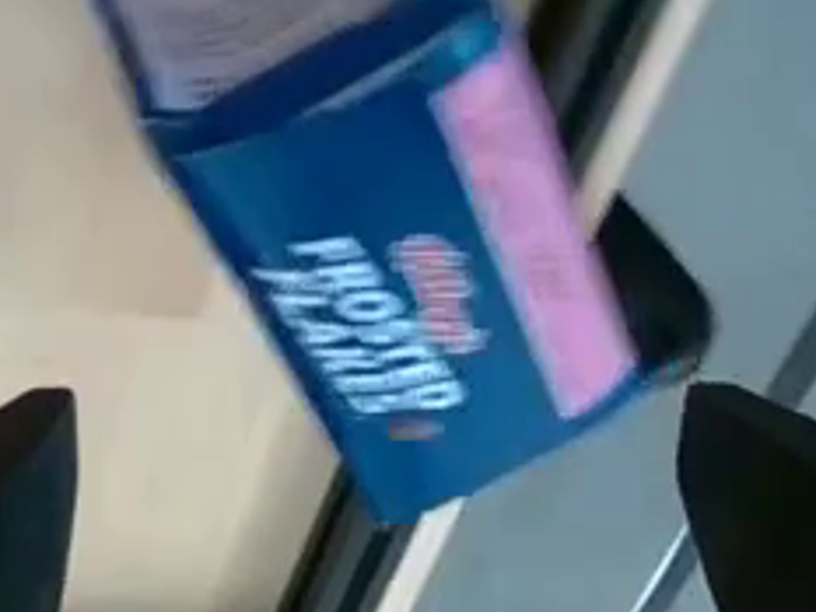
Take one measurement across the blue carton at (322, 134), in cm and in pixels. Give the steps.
Physical size ~ 3.6 cm
Opposite edges: (191, 206), (505, 36)
Apparent size = sqrt((505 - 191)**2 + (206 - 36)**2) = 357 px
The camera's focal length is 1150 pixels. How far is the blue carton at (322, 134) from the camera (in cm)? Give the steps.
Depth = focal length * physical size / apparent size = 1150 * 3.6 / 357 = 11.6 cm
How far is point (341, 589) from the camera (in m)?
0.320
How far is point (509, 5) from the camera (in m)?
0.252
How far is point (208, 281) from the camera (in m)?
0.275
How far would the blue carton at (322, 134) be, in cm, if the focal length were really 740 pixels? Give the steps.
Depth = focal length * physical size / apparent size = 740 * 3.6 / 357 = 7.5 cm
